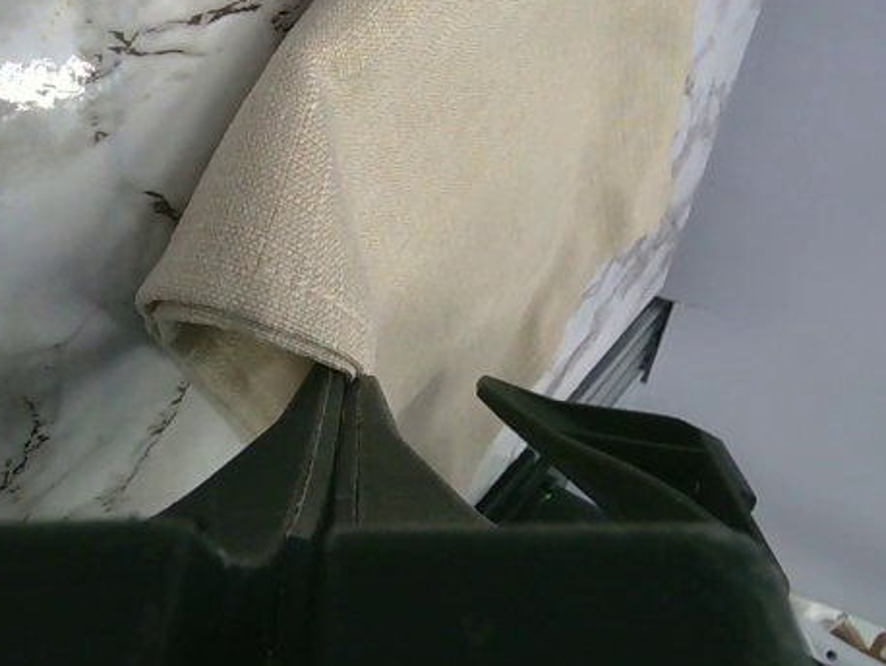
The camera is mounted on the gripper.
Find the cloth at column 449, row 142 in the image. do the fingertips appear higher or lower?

lower

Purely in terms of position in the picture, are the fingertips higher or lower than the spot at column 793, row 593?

higher

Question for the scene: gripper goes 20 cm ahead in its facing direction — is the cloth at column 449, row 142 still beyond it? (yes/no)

no

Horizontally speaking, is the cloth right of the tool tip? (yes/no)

yes

